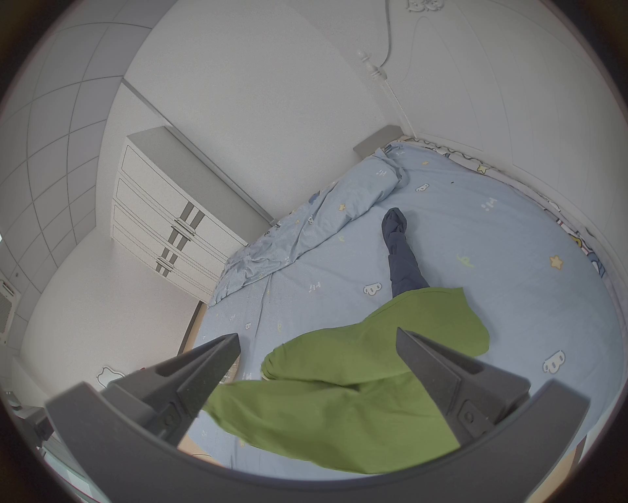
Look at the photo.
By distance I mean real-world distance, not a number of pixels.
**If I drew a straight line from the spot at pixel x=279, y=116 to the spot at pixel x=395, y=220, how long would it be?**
1.41 m

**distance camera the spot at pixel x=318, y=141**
1.35 m

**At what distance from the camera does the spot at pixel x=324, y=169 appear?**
1.51 m

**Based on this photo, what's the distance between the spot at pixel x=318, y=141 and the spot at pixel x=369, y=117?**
0.50 m

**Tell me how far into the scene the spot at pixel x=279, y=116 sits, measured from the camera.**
1.20 m

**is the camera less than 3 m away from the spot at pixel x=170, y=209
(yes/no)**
yes

